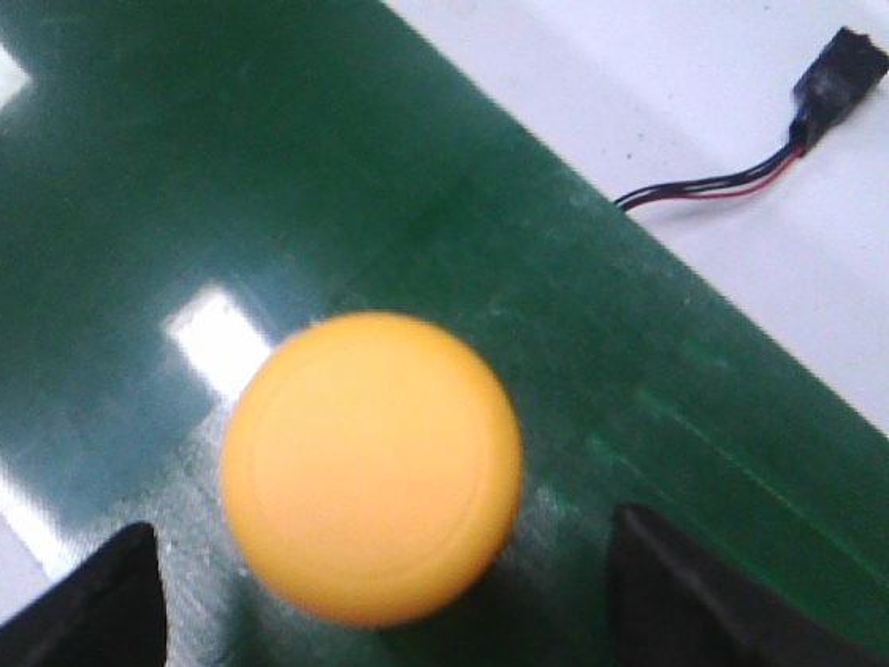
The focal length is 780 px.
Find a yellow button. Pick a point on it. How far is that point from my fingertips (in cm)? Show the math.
Where the fingertips would meet: pixel (397, 576), depth ≈ 11.7 cm
Yellow button: pixel (373, 468), depth ≈ 9.5 cm
Ahead = object depth - fingertip depth = 9.5 - 11.7 = -2.2 cm
Right of the fingertips ≈ -0.3 cm
Down from the fingertips ≈ -1.9 cm
Straight-line distance = sqrt(ahead^2 + right^2 + down^2) = sqrt((-2.2)^2 + (-0.3)^2 + (-1.9)^2) = 2.9 cm
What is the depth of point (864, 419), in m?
0.164
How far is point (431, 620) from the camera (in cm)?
15.9
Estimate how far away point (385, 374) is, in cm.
9.9
